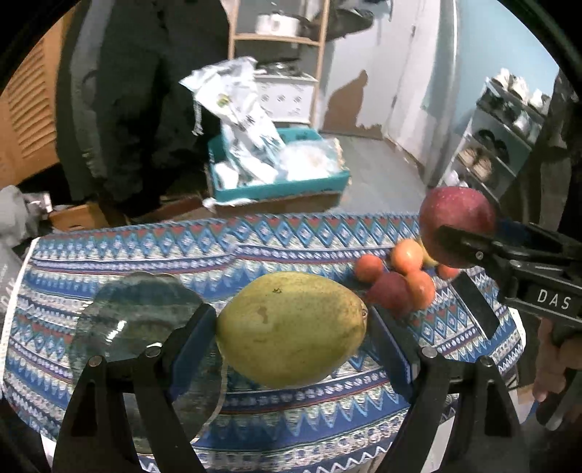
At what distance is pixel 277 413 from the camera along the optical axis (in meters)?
0.198

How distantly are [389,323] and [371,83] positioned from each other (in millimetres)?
1833

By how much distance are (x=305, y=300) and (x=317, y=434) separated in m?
0.220

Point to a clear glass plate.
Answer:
[145,320]

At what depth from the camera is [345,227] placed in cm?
40.1

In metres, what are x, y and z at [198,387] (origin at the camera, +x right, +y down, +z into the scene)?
(-0.105, 0.163, 0.204)

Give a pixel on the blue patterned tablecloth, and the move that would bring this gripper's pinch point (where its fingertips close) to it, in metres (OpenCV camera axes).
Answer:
[291,407], offset (0.002, 0.150, 0.076)

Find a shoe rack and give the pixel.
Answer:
(501, 145)

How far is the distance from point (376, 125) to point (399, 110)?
0.844ft

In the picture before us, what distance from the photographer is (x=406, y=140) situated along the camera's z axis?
4.939 feet

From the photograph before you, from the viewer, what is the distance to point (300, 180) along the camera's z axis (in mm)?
515

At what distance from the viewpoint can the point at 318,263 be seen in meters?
0.357

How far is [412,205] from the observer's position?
1.147 metres

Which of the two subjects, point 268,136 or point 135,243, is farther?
point 268,136

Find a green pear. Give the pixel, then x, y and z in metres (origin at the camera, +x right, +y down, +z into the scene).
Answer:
(291, 329), at (0.001, 0.035, 0.088)

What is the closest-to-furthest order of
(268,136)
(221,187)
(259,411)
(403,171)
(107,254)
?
(259,411) → (107,254) → (221,187) → (268,136) → (403,171)

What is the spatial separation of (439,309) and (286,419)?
0.326m

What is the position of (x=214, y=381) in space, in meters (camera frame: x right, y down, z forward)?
(-0.083, 0.152, 0.205)

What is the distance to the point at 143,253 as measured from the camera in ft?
1.066

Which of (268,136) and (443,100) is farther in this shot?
(443,100)

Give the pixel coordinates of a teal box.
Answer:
(280, 181)

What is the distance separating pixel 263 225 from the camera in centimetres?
36.6
